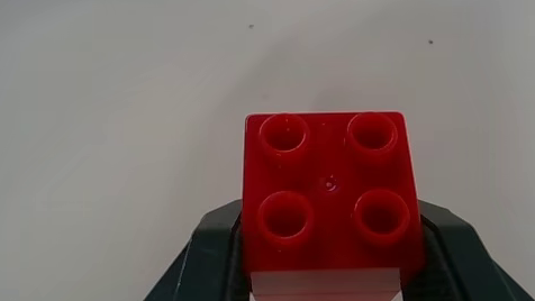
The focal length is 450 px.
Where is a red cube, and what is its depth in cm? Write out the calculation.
Location: (332, 230)
Endpoints: (242, 212), (417, 207)
Apparent span = √((417 - 242)² + (212 - 207)²) = 175 px
Real span ≈ 3.1 cm
Distance = focal length · real span / apparent span = 450 · 3.1 / 175 = 8.0 cm
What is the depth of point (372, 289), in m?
0.088
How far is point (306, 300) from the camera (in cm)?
9.7
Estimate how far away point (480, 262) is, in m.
0.068
